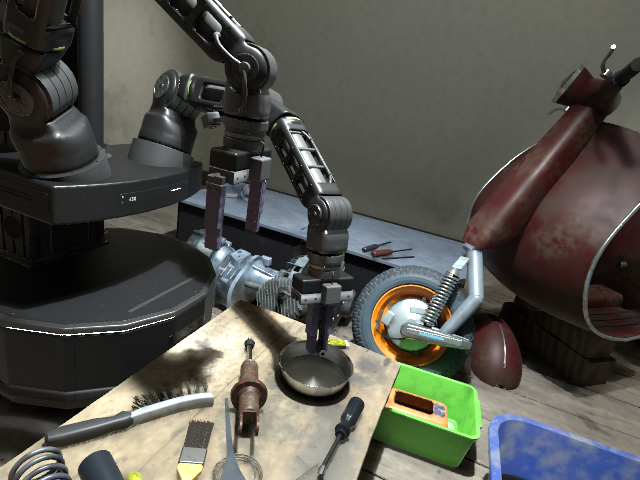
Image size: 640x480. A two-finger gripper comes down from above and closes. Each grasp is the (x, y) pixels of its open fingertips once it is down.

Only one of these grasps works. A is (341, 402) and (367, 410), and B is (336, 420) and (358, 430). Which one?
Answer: B

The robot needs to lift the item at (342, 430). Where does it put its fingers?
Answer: [[323, 429], [360, 439]]

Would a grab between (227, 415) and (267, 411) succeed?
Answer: Yes

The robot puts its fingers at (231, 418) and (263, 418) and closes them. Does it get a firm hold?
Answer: Yes

